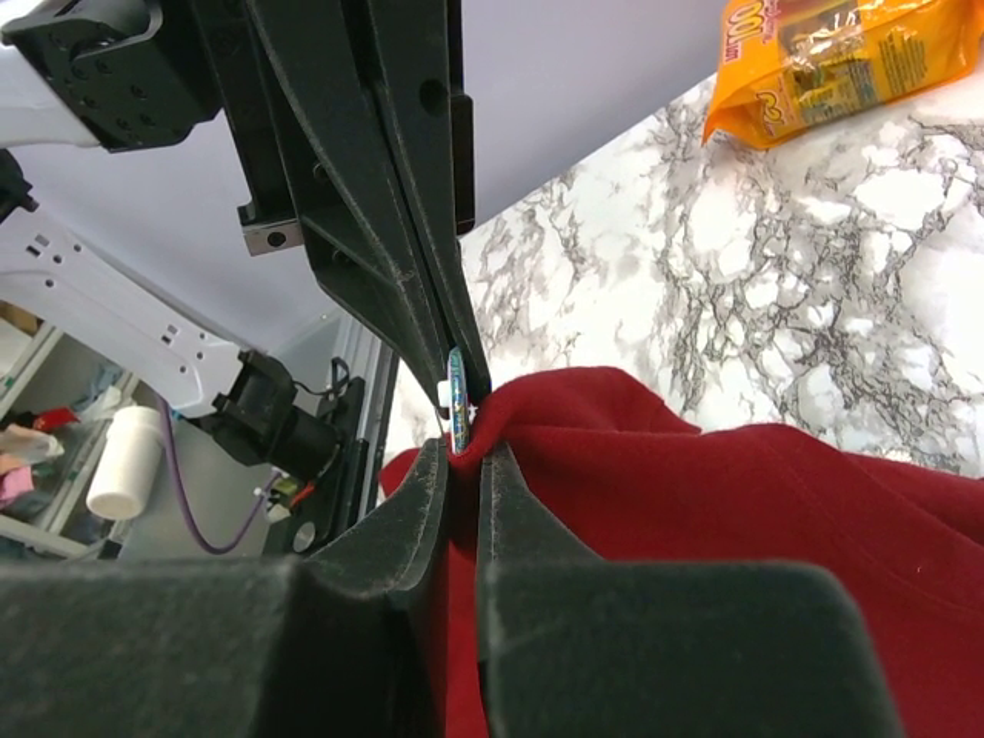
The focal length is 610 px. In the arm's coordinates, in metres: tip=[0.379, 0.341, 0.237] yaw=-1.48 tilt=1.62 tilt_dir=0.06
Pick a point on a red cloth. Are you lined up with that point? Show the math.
Red cloth: at (651, 488)
Spot straight below the gripper: (471, 452)
Error right in the image ~ 0.027 m
Error up in the image ~ 0.004 m
Image right, in the arm's axes = (cos(yaw), sin(yaw)) = (cos(-1.48), sin(-1.48)) = (0.091, -0.996)
Image up, in the arm's axes = (-sin(yaw), cos(yaw)) = (0.996, 0.091)
Move = error right * image right + error up * image up = 0.027 * (0.091, -0.996) + 0.004 * (0.996, 0.091) = (0.006, -0.027) m
New position = tip + move = (0.379, 0.341) + (0.006, -0.027) = (0.385, 0.314) m
Distance to move = sqrt(0.006**2 + (-0.027)**2) = 0.028 m
Lined up (within 0.02 m)? 0.028 >= 0.02, so no
